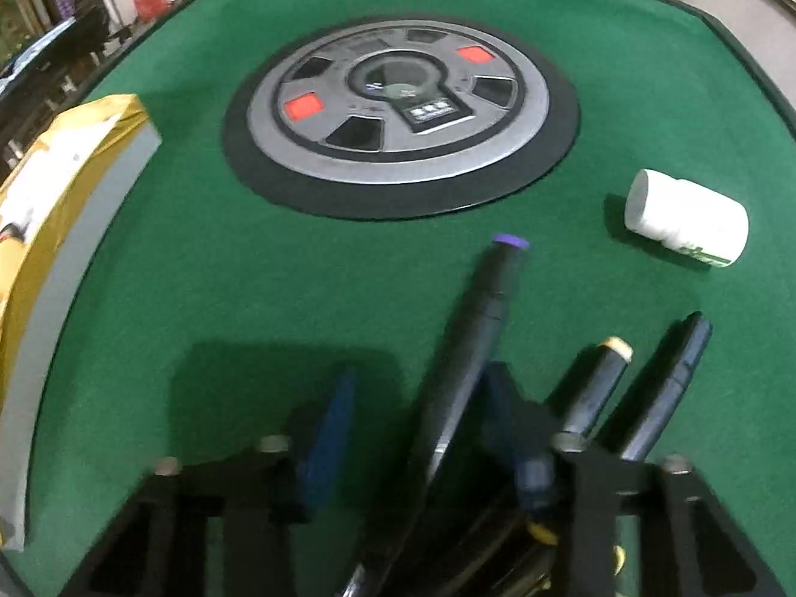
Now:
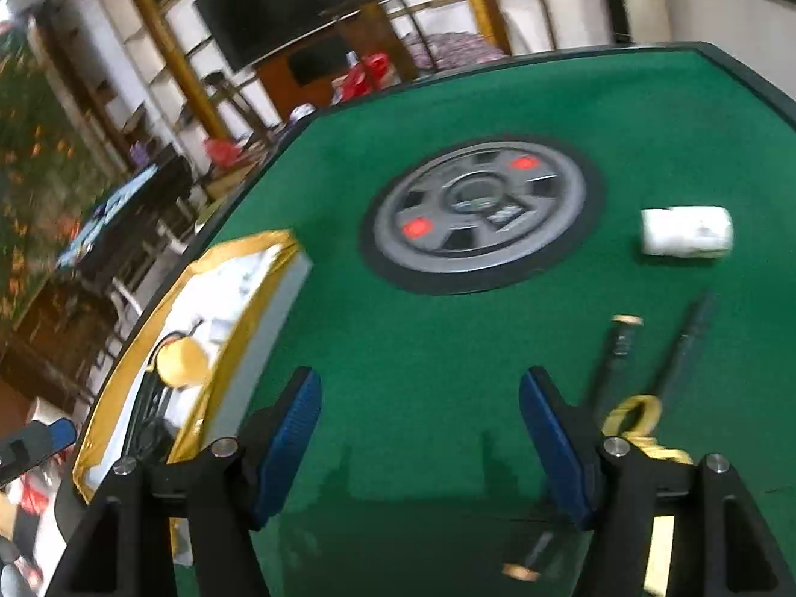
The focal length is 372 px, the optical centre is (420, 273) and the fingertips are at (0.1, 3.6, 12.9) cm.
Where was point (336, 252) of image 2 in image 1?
[197, 127]
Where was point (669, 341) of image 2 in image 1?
[642, 371]
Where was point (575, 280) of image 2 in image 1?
[517, 231]
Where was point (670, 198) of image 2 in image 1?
[660, 160]
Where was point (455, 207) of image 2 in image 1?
[365, 88]
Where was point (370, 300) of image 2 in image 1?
[217, 204]
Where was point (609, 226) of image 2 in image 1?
[576, 168]
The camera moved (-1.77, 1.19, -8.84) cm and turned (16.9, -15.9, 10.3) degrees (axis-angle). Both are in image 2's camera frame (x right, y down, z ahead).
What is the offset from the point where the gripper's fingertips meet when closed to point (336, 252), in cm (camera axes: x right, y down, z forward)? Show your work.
Same point in image 1: (197, 127)
Lens distortion: too large to triangulate
Depth ≈ 34.4 cm
Right of the camera ≈ -8.0 cm
Down from the camera ≈ -2.0 cm
Offset = (right, down, depth) − fingertips = (-8.0, -2.0, 34.4) − (0.1, 3.6, 12.9) = (-8.1, -5.6, 21.5) cm
Is that point where the fingertips would close? no
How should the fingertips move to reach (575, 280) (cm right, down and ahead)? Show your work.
Same point in image 1: (517, 231)
Lens distortion: too large to triangulate
Depth ≈ 22.8 cm
Right of the camera ≈ 10.1 cm
Down from the camera ≈ 0.4 cm
Offset = (right, down, depth) − fingertips = (10.1, 0.4, 22.8) − (0.1, 3.6, 12.9) = (10.0, -3.2, 9.9) cm
Is that point where the fingertips would close? no
